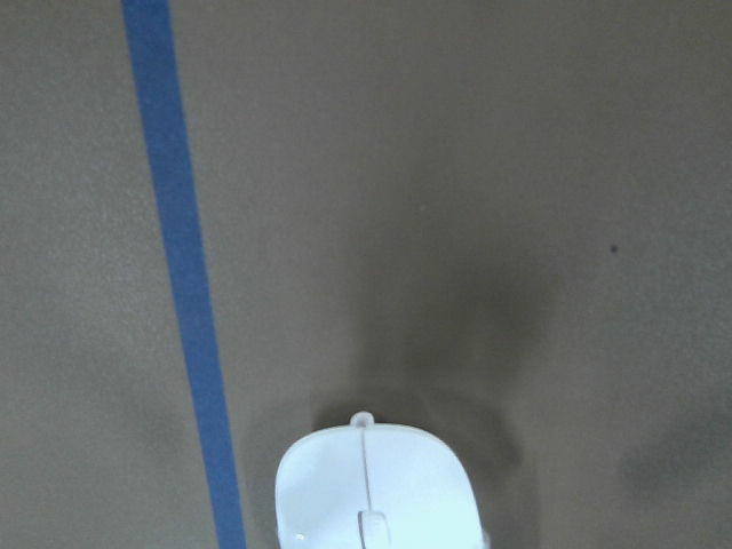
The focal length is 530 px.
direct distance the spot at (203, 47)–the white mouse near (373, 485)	11 centimeters
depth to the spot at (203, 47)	11 centimeters
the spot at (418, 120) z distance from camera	11 centimeters
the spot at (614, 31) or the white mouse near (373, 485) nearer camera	the spot at (614, 31)
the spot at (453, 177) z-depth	12 centimeters
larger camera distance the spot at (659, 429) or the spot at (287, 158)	the spot at (659, 429)
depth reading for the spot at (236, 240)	13 centimeters
